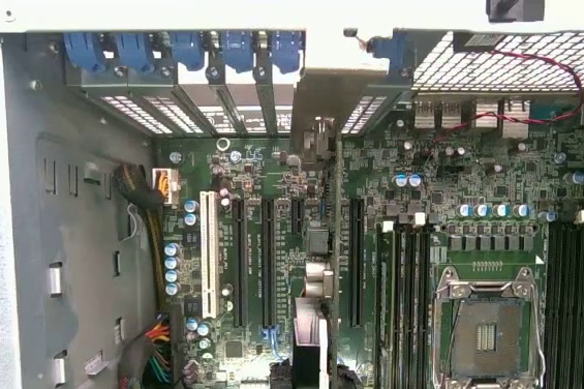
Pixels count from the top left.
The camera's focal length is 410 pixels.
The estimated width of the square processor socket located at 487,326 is 0.049 meters.
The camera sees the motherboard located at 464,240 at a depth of 0.284 meters.
